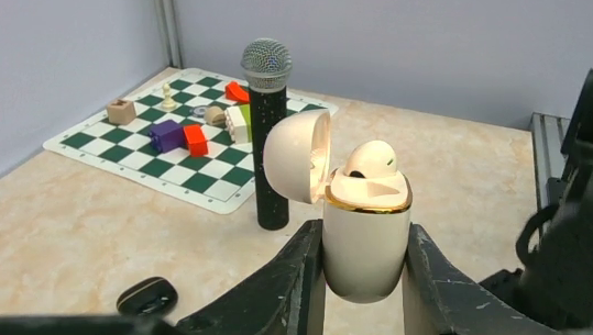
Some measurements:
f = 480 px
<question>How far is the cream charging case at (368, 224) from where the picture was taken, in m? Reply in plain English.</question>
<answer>Relative to the camera, the cream charging case at (368, 224) sits at a depth of 0.111 m.</answer>
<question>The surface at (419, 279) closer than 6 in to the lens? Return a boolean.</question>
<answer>true</answer>
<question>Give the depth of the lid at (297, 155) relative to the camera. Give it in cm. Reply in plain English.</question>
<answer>The lid at (297, 155) appears at a camera distance of 11.4 cm.</answer>
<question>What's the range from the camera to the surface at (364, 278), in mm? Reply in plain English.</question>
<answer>The camera is separated from the surface at (364, 278) by 115 mm.</answer>
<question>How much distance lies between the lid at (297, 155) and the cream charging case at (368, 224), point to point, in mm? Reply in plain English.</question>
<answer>Measured point to point, the lid at (297, 155) and the cream charging case at (368, 224) are 23 mm apart.</answer>
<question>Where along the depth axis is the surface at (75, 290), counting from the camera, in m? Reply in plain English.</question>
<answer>The distance from the camera to the surface at (75, 290) is 0.524 m.</answer>
